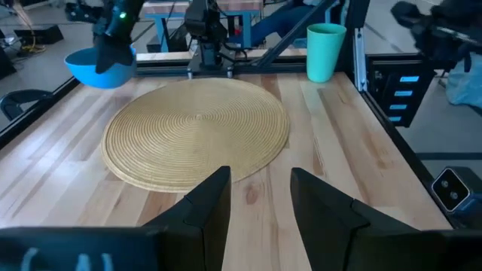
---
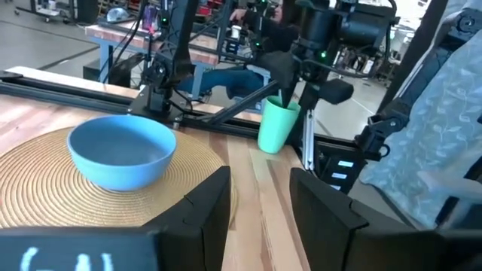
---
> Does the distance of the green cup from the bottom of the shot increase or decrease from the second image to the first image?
increase
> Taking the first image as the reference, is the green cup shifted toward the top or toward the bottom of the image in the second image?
toward the bottom
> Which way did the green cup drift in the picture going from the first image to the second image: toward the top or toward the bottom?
toward the bottom
